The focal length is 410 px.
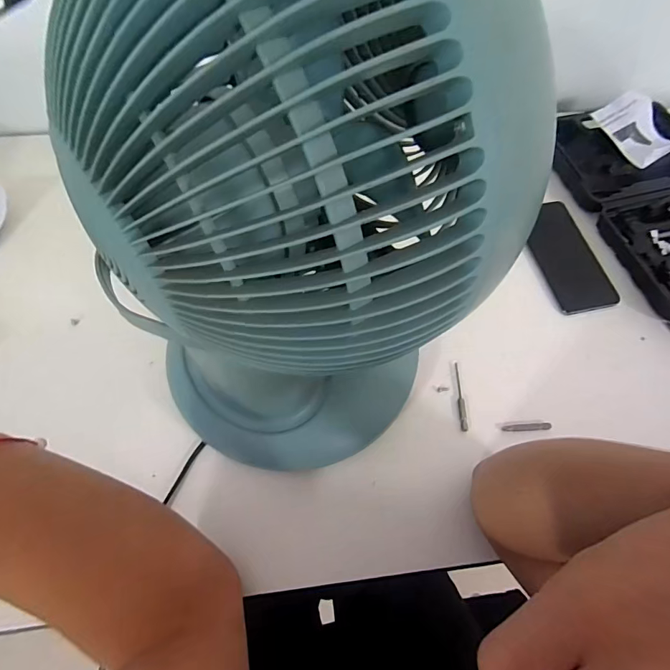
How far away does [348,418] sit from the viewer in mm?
358

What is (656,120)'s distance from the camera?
1.859 feet

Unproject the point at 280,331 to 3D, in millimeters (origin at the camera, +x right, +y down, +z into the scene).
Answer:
(-24, -1, 185)

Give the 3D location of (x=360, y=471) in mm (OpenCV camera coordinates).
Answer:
(26, 136, 397)

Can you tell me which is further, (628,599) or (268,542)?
(268,542)

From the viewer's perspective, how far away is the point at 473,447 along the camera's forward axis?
389 mm

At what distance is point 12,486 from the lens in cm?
20.9

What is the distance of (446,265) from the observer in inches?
6.78

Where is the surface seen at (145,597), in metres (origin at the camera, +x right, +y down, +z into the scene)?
(-0.113, 0.158, 0.243)

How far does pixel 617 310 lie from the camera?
45.4 centimetres

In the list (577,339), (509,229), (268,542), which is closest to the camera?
(509,229)

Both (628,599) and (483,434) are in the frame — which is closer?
(628,599)

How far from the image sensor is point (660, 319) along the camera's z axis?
0.45 metres

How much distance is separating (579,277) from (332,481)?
47.0cm

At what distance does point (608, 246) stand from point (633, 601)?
0.50m

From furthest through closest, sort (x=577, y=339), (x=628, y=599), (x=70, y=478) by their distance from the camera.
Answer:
1. (x=577, y=339)
2. (x=70, y=478)
3. (x=628, y=599)

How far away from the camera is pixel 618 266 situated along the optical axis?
480 millimetres

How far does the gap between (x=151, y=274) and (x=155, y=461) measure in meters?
0.28

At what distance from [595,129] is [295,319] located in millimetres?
602

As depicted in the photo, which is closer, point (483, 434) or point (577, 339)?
point (483, 434)

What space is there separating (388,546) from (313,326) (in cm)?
28.5

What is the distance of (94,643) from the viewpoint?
0.797ft

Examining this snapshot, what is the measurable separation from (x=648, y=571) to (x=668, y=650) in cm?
1.9
